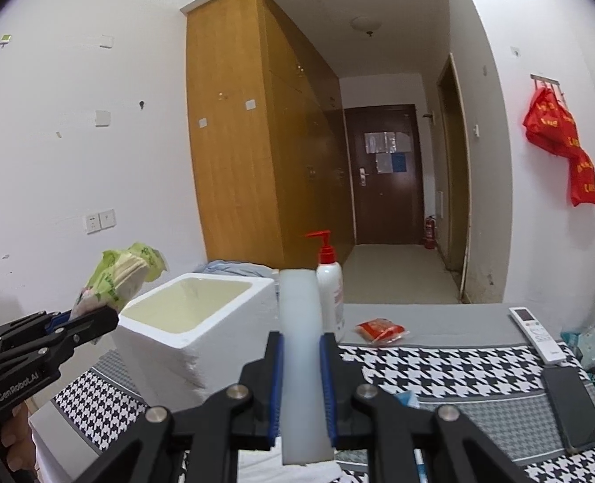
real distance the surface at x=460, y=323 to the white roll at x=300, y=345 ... 0.5 metres.
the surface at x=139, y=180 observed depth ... 1.3 metres.
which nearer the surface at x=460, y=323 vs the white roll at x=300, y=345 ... The white roll at x=300, y=345.
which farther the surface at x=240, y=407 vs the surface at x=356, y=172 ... The surface at x=356, y=172.
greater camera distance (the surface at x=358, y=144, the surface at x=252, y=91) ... The surface at x=358, y=144.
